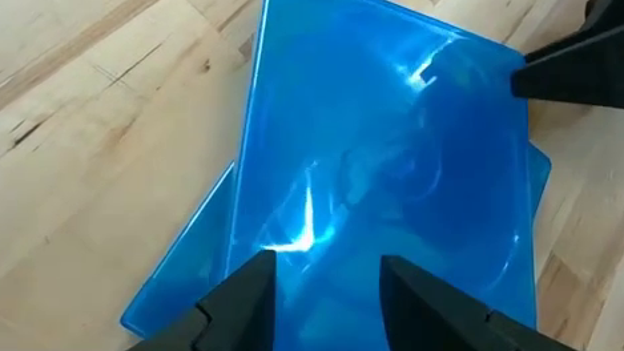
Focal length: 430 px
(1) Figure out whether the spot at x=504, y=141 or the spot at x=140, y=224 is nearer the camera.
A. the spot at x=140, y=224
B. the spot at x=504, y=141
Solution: A.
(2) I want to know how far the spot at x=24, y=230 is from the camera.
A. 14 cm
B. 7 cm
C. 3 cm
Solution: A.
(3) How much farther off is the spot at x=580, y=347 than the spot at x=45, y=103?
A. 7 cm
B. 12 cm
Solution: A.
